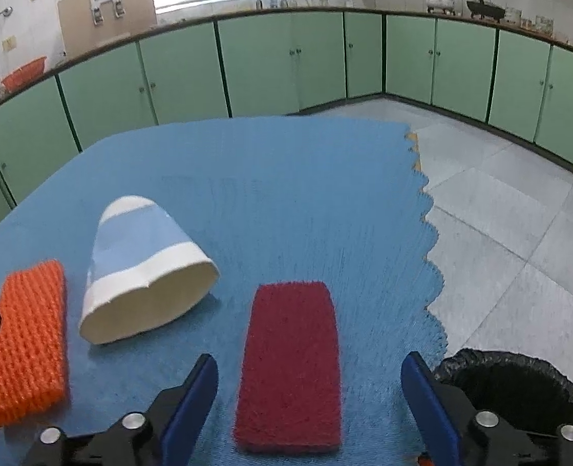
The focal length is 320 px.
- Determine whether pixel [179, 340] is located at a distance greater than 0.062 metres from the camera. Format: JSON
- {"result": true}
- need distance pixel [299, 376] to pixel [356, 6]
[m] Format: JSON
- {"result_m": 3.13}
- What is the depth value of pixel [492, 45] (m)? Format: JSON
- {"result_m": 1.41}
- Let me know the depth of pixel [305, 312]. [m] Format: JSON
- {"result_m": 0.14}
